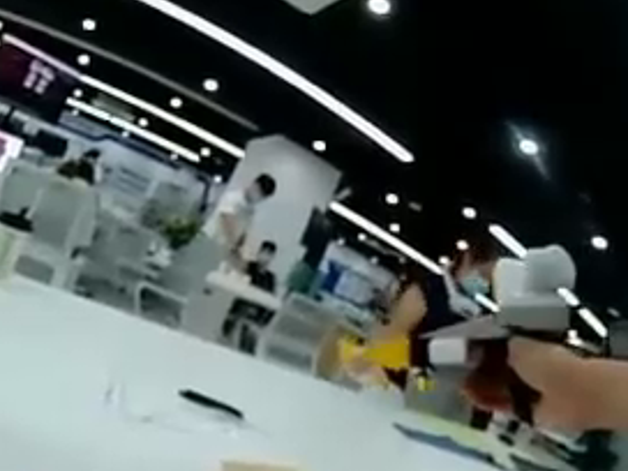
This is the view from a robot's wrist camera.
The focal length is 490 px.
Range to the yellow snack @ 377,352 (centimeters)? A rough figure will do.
42
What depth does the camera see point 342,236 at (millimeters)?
5241
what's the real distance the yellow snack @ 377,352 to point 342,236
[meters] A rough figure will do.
4.83
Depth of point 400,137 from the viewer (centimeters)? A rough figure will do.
481
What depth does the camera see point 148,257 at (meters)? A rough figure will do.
2.94
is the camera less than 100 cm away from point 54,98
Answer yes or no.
No
